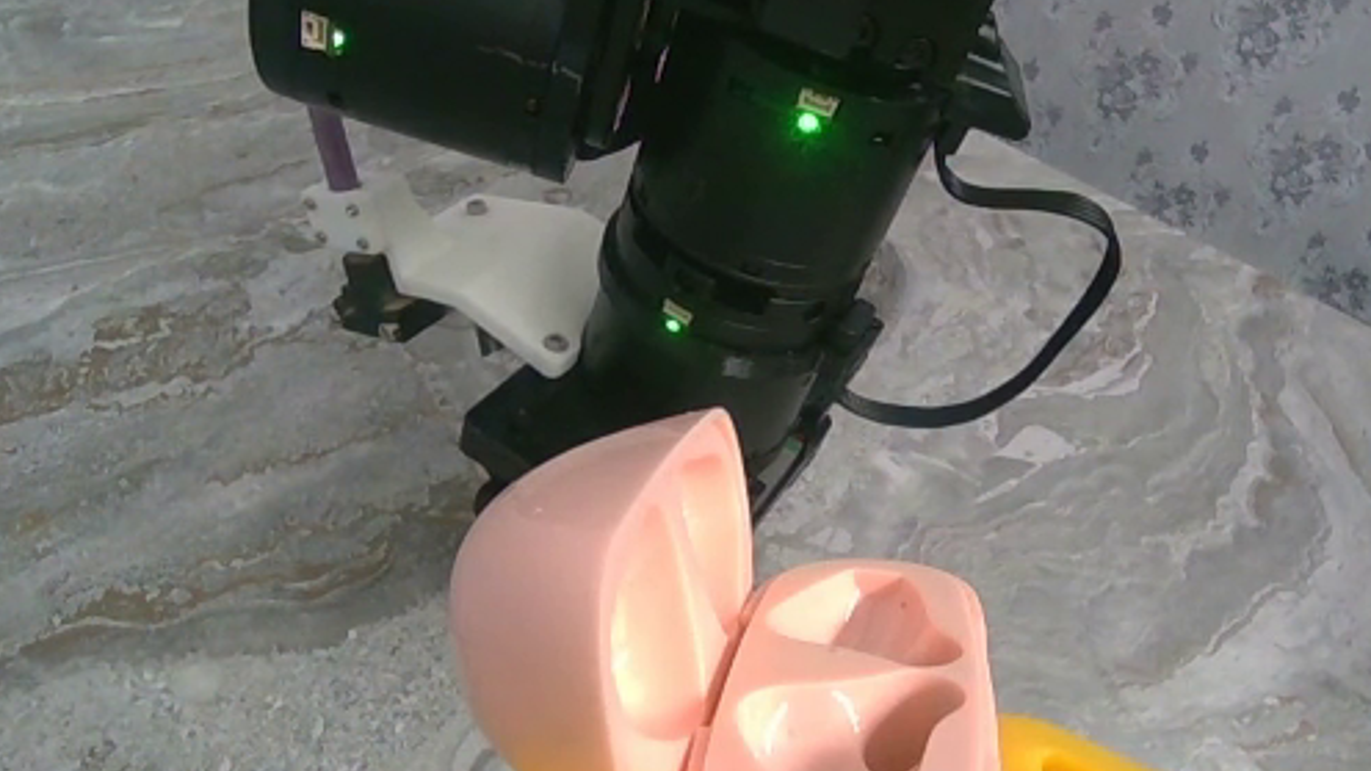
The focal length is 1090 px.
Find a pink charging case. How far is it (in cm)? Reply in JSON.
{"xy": [814, 711], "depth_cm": 7.4}
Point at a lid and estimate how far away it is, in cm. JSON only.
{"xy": [603, 576], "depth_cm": 6.4}
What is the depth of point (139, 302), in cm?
37.6
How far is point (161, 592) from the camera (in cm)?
30.3
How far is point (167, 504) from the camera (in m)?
0.32
